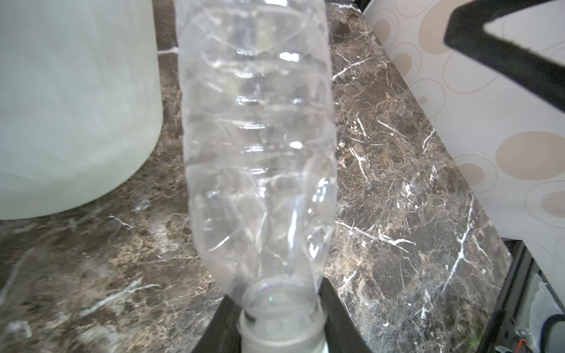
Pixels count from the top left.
Operator: Compute the depth of the spot at (469, 16) in camera coordinates.
a) 0.097 m
b) 0.170 m
c) 0.055 m
Robot: a
Operator: Estimate how far from the lens the spot at (362, 184) is.
a) 0.344 m
b) 0.576 m
c) 0.205 m
Robot: a
Operator: If you measured straight from the spot at (164, 81) to the spot at (129, 169) with a ruler, what would you get?
a) 0.027 m
b) 0.281 m
c) 0.058 m
d) 0.128 m
Robot: d
Operator: Which is closer to the camera if you compare the spot at (411, 17) and the spot at (164, 81)?
a) the spot at (164, 81)
b) the spot at (411, 17)
Robot: a
Operator: Figure out whether the spot at (129, 169) or the spot at (99, 16) is nearer the camera.
a) the spot at (129, 169)
b) the spot at (99, 16)
Robot: b
Operator: I'd like the distance from the camera to the spot at (179, 242).
a) 0.099 m
b) 0.045 m
c) 0.217 m
Robot: c
